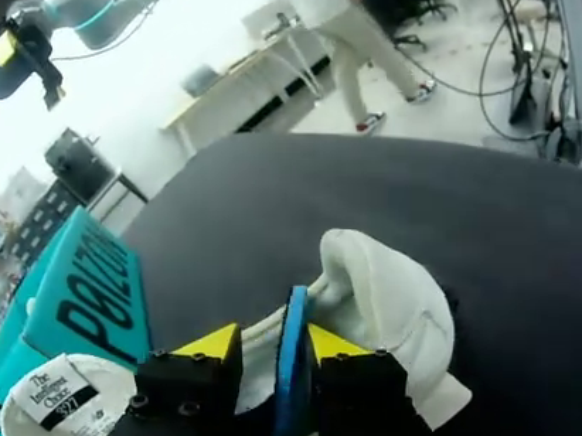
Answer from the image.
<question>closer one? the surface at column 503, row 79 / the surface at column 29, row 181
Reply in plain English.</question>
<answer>The surface at column 503, row 79.</answer>
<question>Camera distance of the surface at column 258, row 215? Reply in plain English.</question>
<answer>I'd estimate 0.39 m.</answer>
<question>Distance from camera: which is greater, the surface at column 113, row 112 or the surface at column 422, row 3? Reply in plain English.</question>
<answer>It's the surface at column 422, row 3.</answer>
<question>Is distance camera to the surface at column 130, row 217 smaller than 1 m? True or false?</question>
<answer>false</answer>
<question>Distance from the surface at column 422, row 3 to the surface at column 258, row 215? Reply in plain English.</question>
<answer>Roughly 4.21 m in a straight line.</answer>
